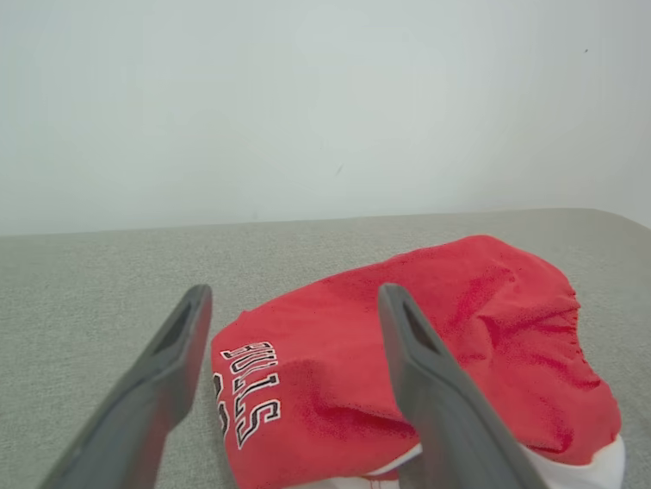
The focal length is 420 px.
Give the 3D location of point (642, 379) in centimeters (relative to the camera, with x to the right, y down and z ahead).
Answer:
(21.8, 9.3, 29.9)

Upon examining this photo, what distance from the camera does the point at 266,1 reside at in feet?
1.527

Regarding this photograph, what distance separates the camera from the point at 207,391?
223mm

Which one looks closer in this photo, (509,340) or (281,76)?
(509,340)

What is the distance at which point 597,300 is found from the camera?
37.6cm

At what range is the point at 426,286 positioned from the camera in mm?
229

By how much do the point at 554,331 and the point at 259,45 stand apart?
1.401ft

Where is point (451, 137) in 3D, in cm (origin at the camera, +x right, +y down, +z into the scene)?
(18.7, -16.0, 65.0)

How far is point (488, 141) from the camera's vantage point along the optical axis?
2.225ft

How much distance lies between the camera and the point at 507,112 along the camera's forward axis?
66.2 centimetres

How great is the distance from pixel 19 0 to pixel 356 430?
0.491 metres

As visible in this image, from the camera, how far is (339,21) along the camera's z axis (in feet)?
1.659

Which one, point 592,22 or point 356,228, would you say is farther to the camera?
point 592,22

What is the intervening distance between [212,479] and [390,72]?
1.709 feet

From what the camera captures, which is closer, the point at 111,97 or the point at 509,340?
the point at 509,340

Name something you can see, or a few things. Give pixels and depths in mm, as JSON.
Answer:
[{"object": "garment", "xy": [326, 385], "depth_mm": 175}]

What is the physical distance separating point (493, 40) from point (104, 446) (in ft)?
2.205

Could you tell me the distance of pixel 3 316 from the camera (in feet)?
0.818
